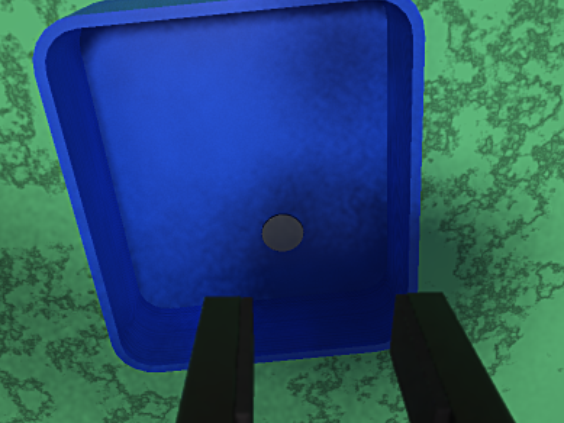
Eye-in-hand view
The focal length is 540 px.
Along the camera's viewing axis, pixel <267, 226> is 28.8 cm out.
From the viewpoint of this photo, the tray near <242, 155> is 27.1 cm away.
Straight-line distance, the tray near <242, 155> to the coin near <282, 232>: 4.8 cm.
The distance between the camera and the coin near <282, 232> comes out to 29.1 cm.
